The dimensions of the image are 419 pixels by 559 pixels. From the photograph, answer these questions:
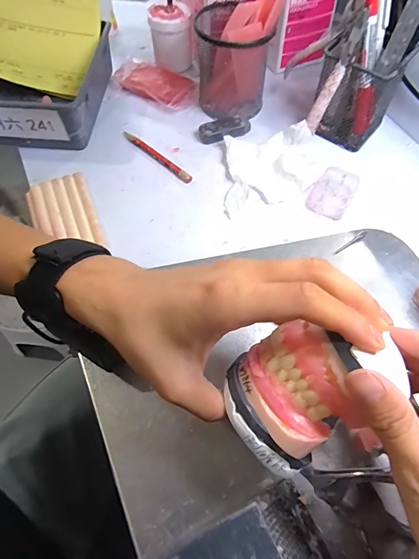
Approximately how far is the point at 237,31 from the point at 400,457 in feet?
1.316

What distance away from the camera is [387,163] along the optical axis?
1.392 ft

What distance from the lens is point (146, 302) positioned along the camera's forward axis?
20.5cm

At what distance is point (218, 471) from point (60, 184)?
322 mm

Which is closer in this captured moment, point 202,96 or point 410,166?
point 410,166

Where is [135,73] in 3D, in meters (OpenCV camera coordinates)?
(-0.096, -0.270, 0.481)

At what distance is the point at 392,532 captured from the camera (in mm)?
237

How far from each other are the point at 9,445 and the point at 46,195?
0.307 m

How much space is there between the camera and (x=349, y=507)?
25.3 cm

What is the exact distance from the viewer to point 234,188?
15.40 inches

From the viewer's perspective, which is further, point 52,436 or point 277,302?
point 52,436

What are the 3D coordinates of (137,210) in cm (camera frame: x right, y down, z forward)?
(-7.4, -7.2, 38.6)

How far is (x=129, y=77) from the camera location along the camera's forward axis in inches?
18.78

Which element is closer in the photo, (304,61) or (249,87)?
(249,87)

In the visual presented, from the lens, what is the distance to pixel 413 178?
418 millimetres

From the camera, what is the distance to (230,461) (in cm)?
27.0

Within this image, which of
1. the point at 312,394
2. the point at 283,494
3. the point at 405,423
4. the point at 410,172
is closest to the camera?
the point at 405,423

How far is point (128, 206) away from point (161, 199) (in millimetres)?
36

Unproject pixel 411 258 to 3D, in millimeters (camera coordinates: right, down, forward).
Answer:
(200, -21, 354)

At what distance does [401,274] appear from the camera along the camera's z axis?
1.138 feet

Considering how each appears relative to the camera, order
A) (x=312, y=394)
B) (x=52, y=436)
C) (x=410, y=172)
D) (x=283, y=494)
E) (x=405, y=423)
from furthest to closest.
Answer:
1. (x=52, y=436)
2. (x=410, y=172)
3. (x=283, y=494)
4. (x=312, y=394)
5. (x=405, y=423)

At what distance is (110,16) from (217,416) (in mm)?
578

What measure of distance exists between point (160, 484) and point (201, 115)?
409 mm
